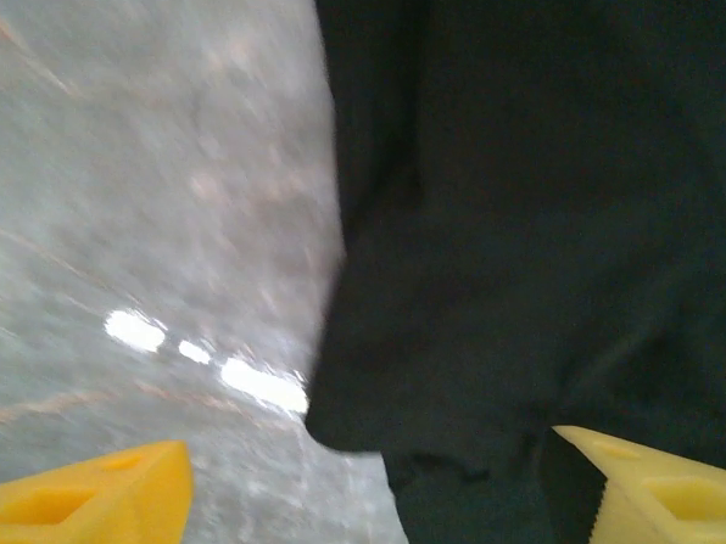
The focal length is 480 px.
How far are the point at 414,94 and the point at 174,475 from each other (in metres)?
0.134

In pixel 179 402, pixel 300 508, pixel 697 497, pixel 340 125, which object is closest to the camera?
pixel 697 497

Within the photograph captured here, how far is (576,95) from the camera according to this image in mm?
165

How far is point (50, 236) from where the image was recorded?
166mm

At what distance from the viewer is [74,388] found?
183 millimetres

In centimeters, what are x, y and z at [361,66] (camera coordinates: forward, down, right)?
(15.9, -6.9, -0.1)

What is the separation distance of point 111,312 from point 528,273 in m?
0.158

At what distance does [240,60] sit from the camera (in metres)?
0.156

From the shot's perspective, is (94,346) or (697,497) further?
(94,346)

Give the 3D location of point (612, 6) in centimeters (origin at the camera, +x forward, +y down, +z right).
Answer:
(15.8, -8.8, 8.2)

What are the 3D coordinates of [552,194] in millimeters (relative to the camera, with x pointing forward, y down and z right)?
(173, -28, 68)

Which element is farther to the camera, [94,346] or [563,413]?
[563,413]

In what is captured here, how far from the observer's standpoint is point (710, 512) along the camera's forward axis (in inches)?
2.69

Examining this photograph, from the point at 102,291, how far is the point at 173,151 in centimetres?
5.8

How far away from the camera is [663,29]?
16.1cm

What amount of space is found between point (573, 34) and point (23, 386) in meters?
0.236

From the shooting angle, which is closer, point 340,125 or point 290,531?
point 340,125

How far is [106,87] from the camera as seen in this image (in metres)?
0.154

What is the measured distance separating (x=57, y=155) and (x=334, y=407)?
135 mm

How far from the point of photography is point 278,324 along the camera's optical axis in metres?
0.184

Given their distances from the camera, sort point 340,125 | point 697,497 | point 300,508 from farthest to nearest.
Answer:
point 300,508 → point 340,125 → point 697,497

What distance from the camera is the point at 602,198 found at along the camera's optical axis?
175mm

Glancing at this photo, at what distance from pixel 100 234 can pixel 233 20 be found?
0.086 metres
